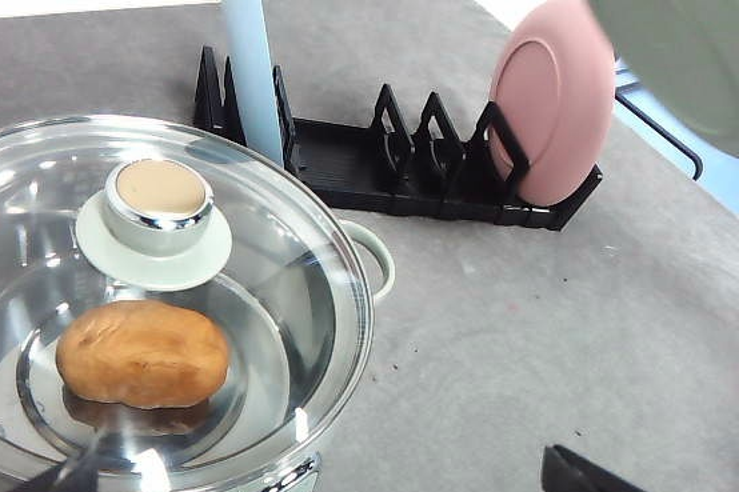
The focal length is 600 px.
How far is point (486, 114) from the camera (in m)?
0.668
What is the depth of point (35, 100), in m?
0.576
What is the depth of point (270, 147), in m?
0.483
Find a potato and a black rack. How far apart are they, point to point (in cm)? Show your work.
Potato: at (144, 354), depth ≈ 32.9 cm
Black rack: at (382, 167), depth ≈ 63.9 cm
Gap in the image plane ≈ 23.7 cm
Depth gap = 63.9 - 32.9 = 31.0 cm
Straight-line distance = √(gap in the image plane² + depth gap²) = √(23.7² + 31.0²) = 39.0 cm
